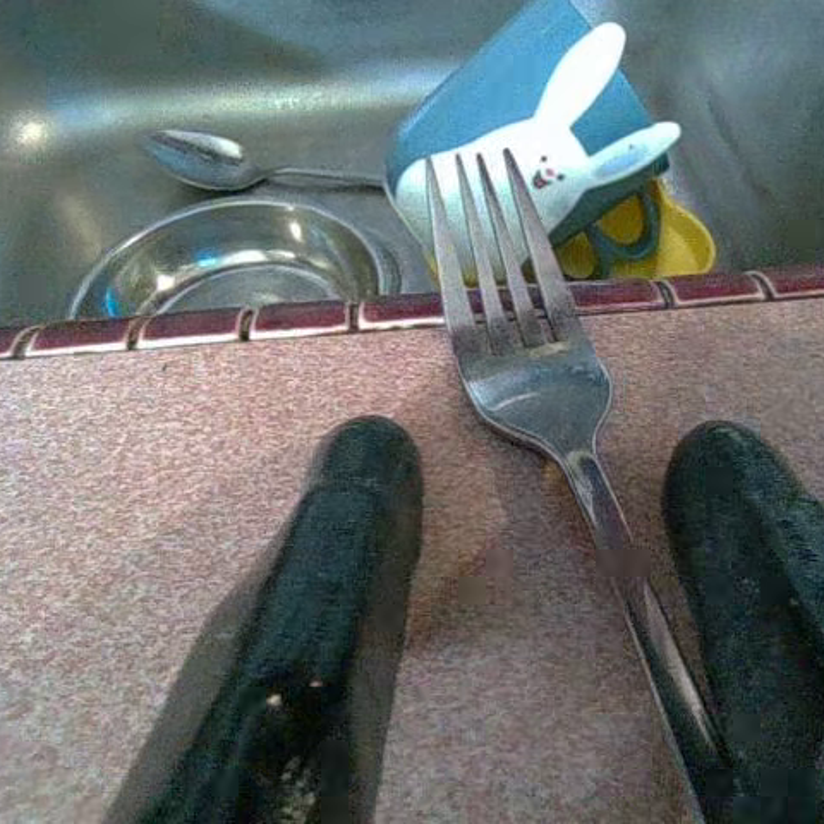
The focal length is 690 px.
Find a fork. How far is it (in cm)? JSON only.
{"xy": [538, 381], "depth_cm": 12.1}
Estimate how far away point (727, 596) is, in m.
0.08
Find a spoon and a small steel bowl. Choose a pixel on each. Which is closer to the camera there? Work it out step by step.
Spoon: pixel (208, 162), depth ≈ 39.7 cm
Small steel bowl: pixel (229, 249), depth ≈ 35.9 cm
Depths: 35.9 < 39.7
Closer: small steel bowl
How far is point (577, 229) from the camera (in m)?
0.28
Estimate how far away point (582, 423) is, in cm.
11.6
